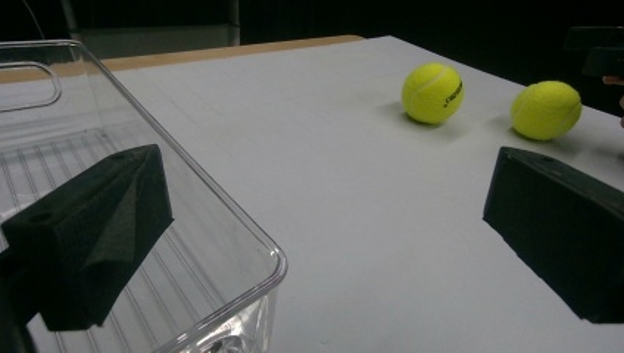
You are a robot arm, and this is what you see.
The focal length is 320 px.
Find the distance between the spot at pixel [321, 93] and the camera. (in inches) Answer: around 16.0 in
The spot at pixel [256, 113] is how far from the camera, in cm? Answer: around 34.0 cm
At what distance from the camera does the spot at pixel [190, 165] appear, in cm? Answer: around 14.0 cm
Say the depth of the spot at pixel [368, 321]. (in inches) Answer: around 6.7 in
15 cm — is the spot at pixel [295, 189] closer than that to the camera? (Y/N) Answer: N
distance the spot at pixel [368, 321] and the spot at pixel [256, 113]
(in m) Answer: around 0.240 m
